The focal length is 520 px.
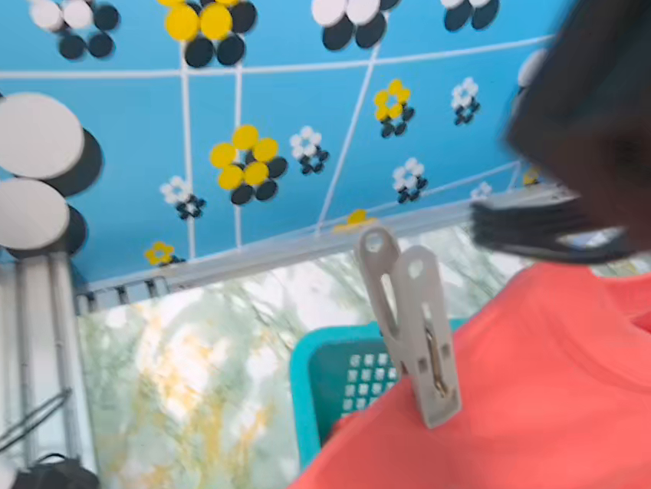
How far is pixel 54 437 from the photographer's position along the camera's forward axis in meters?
0.39

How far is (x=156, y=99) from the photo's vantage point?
45.9cm

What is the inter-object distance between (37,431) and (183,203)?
0.824 feet

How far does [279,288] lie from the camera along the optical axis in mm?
537

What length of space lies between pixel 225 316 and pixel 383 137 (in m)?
0.27

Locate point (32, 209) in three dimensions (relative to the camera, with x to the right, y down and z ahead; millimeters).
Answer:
(-284, -32, 470)

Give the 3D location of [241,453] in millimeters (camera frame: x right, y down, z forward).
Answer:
(-69, 159, 415)

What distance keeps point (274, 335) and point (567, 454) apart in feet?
1.11

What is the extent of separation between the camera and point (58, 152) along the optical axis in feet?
1.46

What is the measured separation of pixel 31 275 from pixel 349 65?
38.0cm

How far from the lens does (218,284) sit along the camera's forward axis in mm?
529

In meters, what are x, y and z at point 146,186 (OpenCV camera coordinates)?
(-0.185, -0.056, 0.512)

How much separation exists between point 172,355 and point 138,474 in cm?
10.4

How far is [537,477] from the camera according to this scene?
18.3cm

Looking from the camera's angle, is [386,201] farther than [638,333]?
Yes

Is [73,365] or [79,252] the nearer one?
[73,365]

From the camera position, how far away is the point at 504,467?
7.03 inches

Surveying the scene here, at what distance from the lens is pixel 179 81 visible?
45.7cm

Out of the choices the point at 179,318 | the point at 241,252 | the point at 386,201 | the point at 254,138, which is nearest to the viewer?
the point at 179,318

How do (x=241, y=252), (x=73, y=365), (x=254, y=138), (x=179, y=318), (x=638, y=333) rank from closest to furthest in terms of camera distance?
(x=638, y=333), (x=73, y=365), (x=179, y=318), (x=254, y=138), (x=241, y=252)

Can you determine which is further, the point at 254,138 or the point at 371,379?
the point at 254,138

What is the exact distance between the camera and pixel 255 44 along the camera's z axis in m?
0.47

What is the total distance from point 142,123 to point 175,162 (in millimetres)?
54
